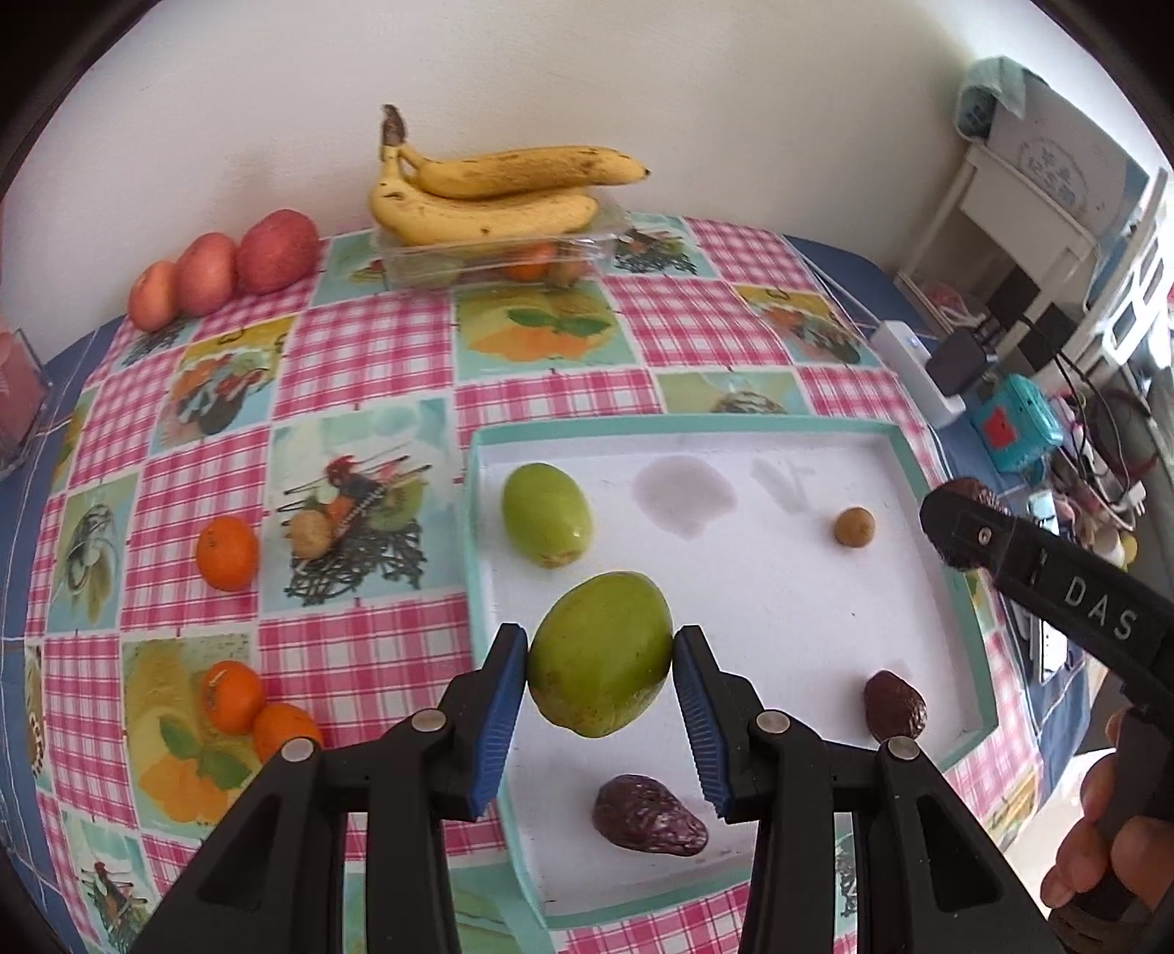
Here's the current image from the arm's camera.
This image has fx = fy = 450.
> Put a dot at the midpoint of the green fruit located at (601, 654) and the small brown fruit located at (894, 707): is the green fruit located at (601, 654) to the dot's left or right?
left
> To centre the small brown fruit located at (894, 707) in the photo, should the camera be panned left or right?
right
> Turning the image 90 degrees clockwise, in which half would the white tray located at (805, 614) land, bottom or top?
bottom
